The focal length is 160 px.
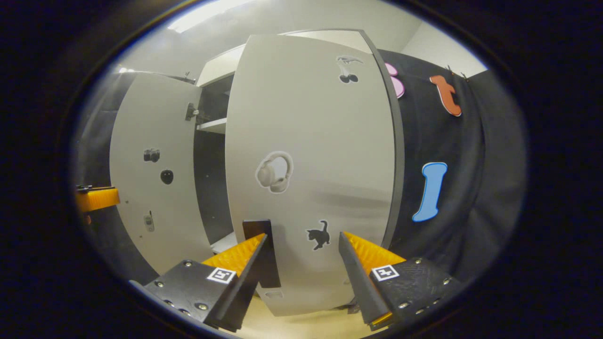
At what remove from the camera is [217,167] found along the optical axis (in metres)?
0.466

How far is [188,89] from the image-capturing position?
26.9 centimetres

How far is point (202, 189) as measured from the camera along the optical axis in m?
0.391

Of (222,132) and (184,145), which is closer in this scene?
(184,145)

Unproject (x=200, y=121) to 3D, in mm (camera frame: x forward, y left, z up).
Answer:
(354, 305, 177)

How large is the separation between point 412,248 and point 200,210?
3.049 feet

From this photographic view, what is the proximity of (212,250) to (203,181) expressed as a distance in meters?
0.259

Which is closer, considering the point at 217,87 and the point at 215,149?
the point at 217,87

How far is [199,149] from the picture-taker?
374 millimetres

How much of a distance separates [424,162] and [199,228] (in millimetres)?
826

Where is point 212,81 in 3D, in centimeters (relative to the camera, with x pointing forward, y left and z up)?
(29.9, 25.9, 30.0)

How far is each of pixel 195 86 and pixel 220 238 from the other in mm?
584

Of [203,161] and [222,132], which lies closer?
[203,161]

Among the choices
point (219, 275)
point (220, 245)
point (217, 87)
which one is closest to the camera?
point (219, 275)

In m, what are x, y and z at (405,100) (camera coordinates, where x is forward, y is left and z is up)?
(0.432, -0.408, 0.327)

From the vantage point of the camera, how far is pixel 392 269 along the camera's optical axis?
6.4 centimetres

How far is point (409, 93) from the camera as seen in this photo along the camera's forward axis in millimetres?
420

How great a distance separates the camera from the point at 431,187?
461 mm

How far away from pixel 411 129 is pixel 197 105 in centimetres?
73.8

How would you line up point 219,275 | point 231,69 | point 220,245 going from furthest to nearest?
point 220,245, point 231,69, point 219,275

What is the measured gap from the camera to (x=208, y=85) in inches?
12.53

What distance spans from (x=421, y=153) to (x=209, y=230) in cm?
83.2

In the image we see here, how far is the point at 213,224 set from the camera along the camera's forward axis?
1.397 ft
